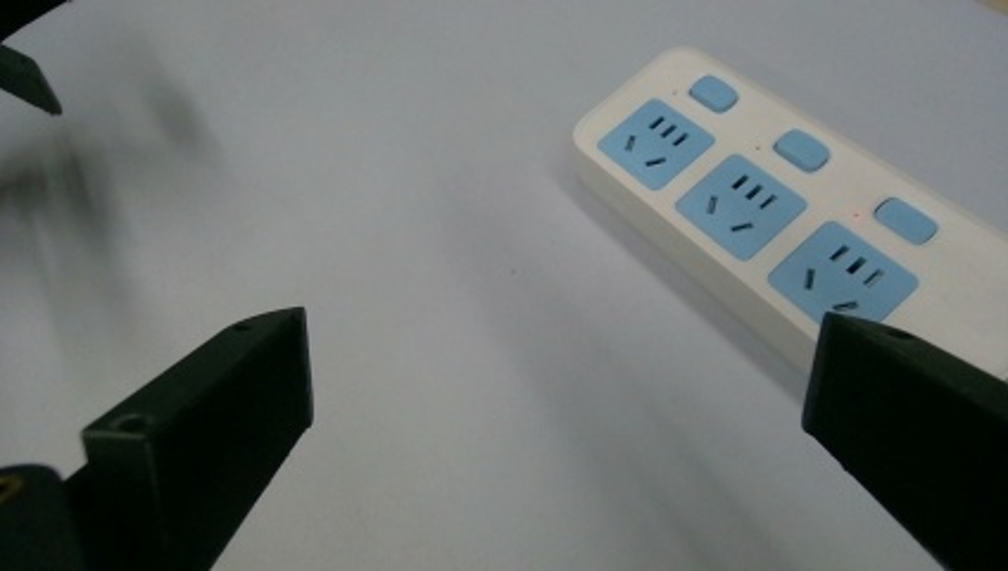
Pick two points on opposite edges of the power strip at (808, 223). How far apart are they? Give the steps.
Physical span ≈ 7.4 cm
Opposite edges: (748, 323), (854, 148)
Apparent span = √((854 - 748)² + (323 - 148)²) = 205 px
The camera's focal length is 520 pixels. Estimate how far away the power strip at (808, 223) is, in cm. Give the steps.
Distance = focal length · physical span / apparent span = 520 · 7.4 / 205 = 18.8 cm
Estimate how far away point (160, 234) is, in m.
0.283
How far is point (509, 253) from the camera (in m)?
0.232
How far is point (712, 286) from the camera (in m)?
0.199
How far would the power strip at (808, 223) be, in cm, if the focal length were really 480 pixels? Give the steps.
Distance = focal length · physical span / apparent span = 480 · 7.4 / 205 = 17.3 cm
